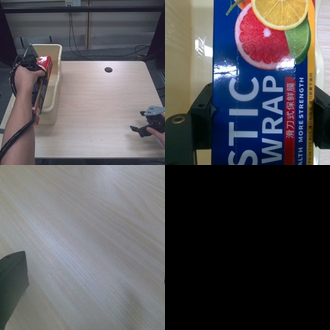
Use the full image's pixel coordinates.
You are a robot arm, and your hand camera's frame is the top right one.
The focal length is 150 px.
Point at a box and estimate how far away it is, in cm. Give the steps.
Location: (263, 85)
Edge pixels: (213, 81), (313, 82)
Size in the image = sqrt((313 - 213)^2 + (82 - 81)^2) = 100 px
True size: about 5.3 cm
Distance = focal length * true size / size in the image = 150 * 5.3 / 100 = 8.0 cm
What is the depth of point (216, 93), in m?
0.078
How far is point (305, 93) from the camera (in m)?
0.079
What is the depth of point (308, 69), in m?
0.079
